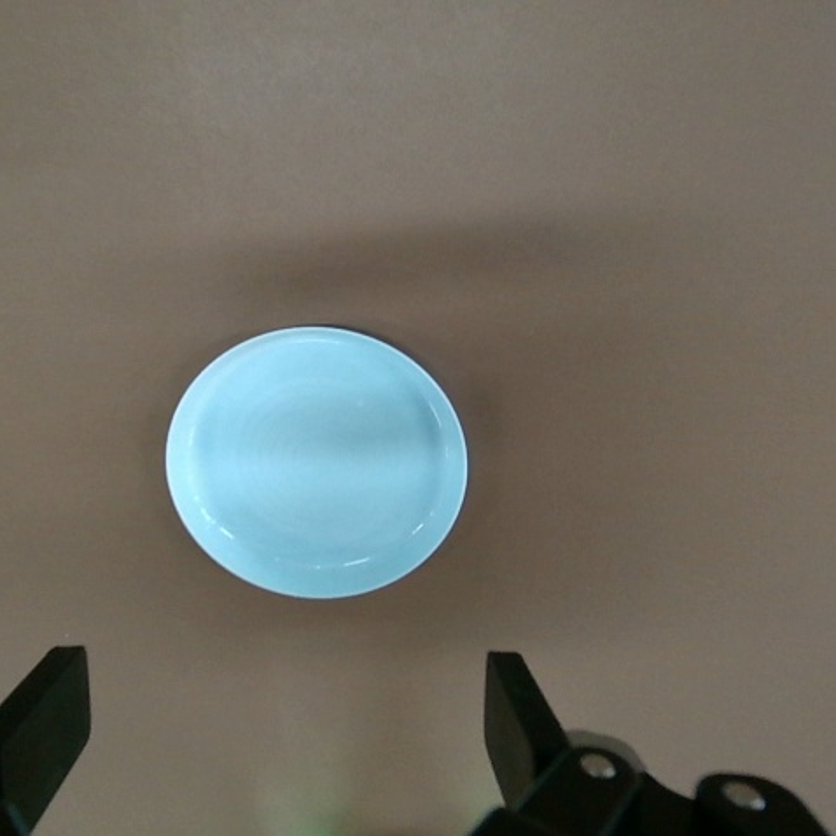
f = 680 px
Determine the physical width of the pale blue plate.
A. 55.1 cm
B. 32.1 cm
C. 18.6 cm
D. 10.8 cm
C. 18.6 cm
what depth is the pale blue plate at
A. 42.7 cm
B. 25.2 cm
A. 42.7 cm
